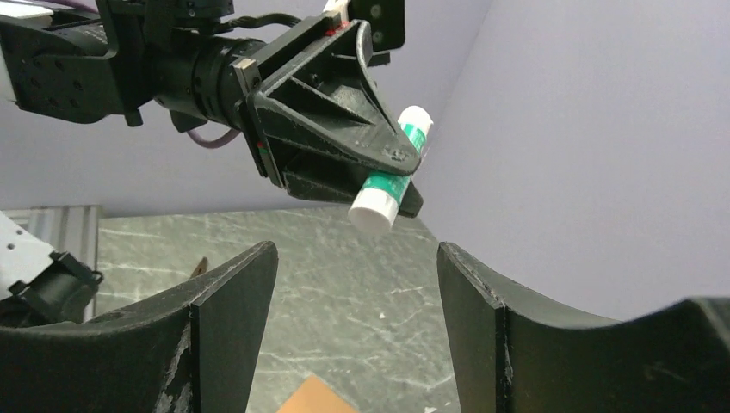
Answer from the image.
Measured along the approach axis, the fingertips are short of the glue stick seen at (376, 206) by 2.0 centimetres.
